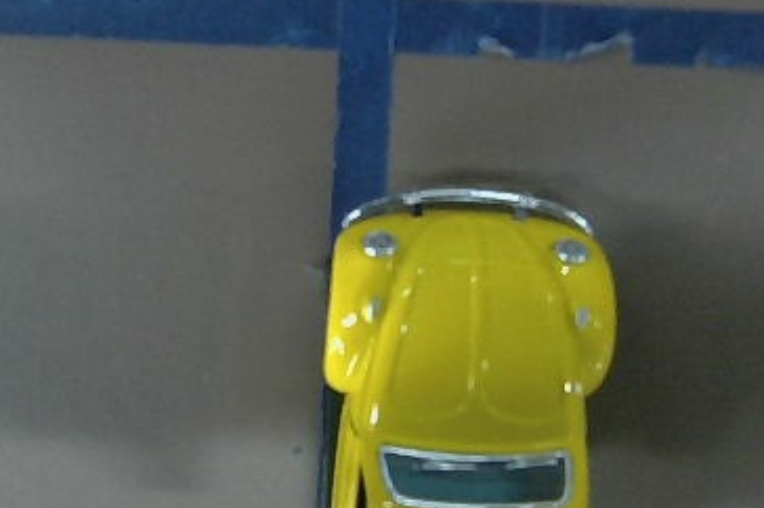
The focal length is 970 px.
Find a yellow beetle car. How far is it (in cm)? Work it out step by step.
Location: (462, 473)
Edges: (333, 463), (587, 474)
Span in pixels = sqrt((587 - 333)^2 + (474 - 463)^2) = 254 px
True span: about 4.1 cm
Depth = focal length * true span / span in pixels = 970 * 4.1 / 254 = 15.7 cm
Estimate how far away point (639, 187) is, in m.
0.175
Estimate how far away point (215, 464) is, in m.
0.187
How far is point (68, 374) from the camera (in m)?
0.185
